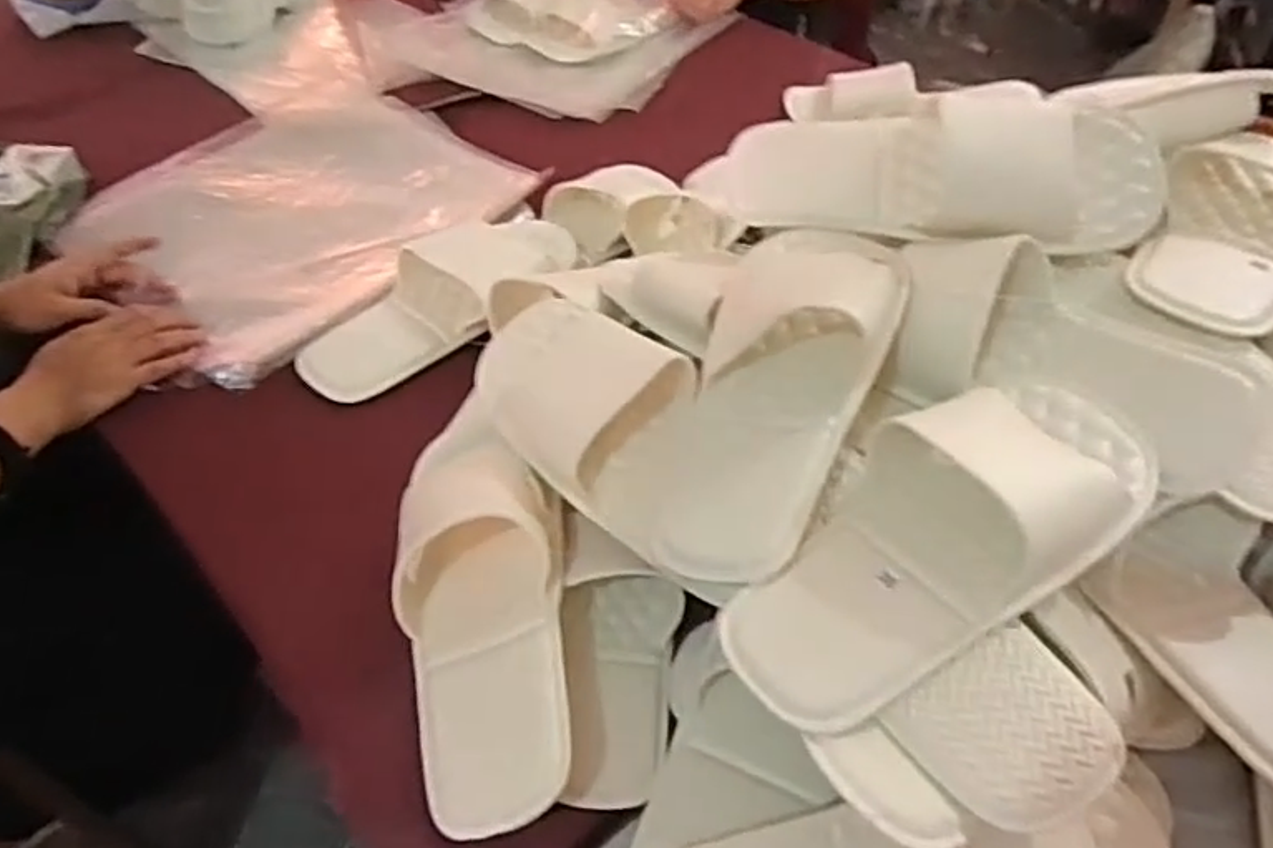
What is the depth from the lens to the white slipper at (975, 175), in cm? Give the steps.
Edges: (730, 152), (1167, 191)
Actual span parallel to the image plane: about 30.2 cm
Span in the image = sqrt((1167 - 730)^2 + (191 - 152)^2) = 439 px
Focal length: about 940 px
Distance from the camera = focal length * actual span / span in the image = 940 * 30.2 / 439 = 64.7 cm
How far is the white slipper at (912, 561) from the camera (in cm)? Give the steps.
Edges: (730, 668), (1104, 412)
Actual span parallel to the image plane: about 24.4 cm
Span in the image = sqrt((1104 - 730)^2 + (668 - 412)^2) = 453 px
Distance from the camera = focal length * actual span / span in the image = 940 * 24.4 / 453 = 50.6 cm
